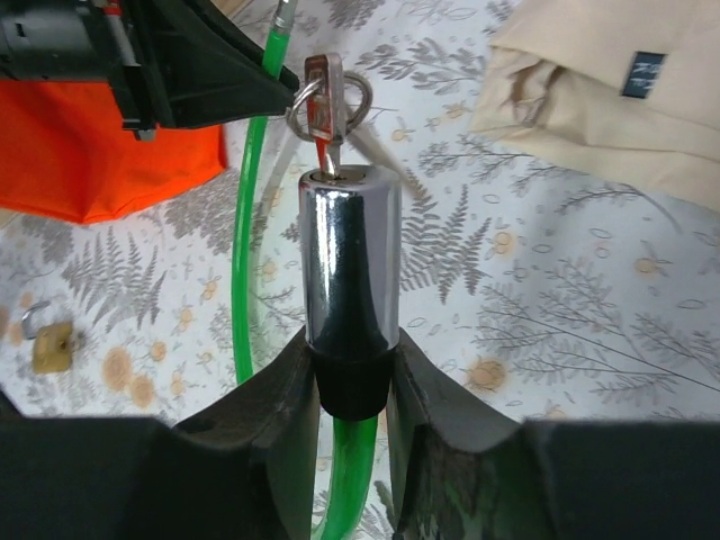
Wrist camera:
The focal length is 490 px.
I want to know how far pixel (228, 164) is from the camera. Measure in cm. About 41.5 centimeters.
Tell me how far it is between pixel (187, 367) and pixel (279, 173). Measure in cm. About 17.9 centimeters.
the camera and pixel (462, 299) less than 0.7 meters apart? Yes.
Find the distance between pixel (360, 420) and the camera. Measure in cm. About 12.6 centimeters.
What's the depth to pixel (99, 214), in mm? About 463 millimeters.
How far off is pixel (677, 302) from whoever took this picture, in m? About 0.254 meters.
